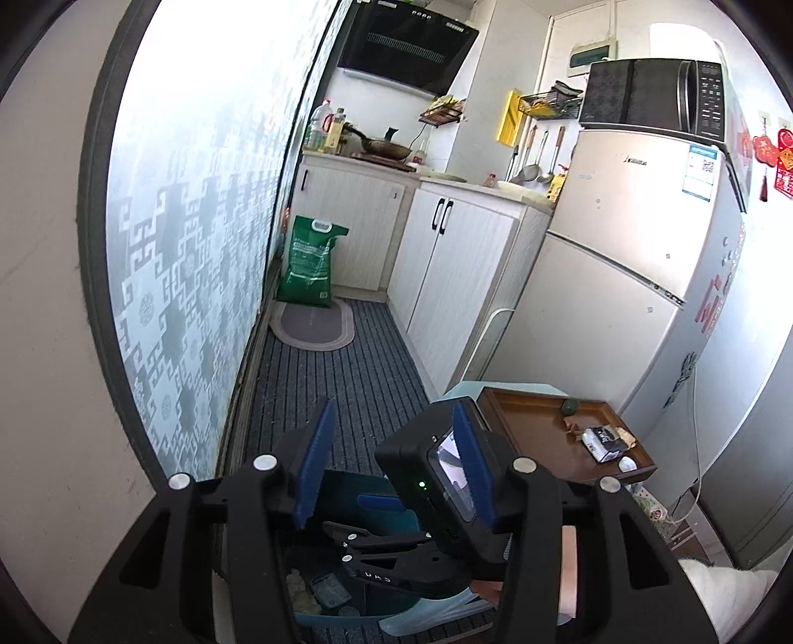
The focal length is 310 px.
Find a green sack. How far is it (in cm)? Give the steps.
Location: (307, 280)
Endpoints: (304, 303), (322, 221)
Size in pixels = √((322 - 304)² + (303 - 221)²) = 84 px
Physical size ≈ 41.1 cm
Depth = focal length × physical size / size in pixels = 310 × 41.1 / 84 = 151.7 cm
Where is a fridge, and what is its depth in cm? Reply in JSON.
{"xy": [620, 302], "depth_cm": 45.2}
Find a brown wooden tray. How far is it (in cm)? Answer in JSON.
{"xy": [530, 419], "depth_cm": 37.7}
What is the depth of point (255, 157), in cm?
47.2
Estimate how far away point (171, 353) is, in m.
0.263
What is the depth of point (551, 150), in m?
1.170
